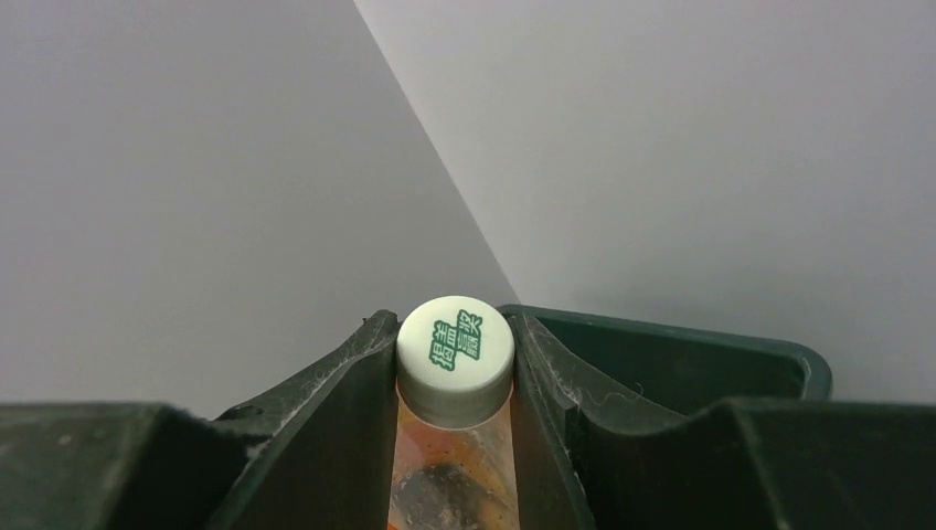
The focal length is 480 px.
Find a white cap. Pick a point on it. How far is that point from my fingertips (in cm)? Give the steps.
Where the fingertips would meet: pixel (454, 323), depth ≈ 14.9 cm
White cap: pixel (456, 336), depth ≈ 11.4 cm
Ahead = object depth - fingertip depth = 11.4 - 14.9 = -3.5 cm
Right of the fingertips ≈ 0.1 cm
Down from the fingertips ≈ -0.1 cm
Straight-line distance = √(ahead² + right² + down²) = √((-3.5)² + 0.1² + (-0.1)²) = 3.5 cm
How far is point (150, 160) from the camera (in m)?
0.37
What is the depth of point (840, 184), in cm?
24.7
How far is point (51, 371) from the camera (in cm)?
35.2
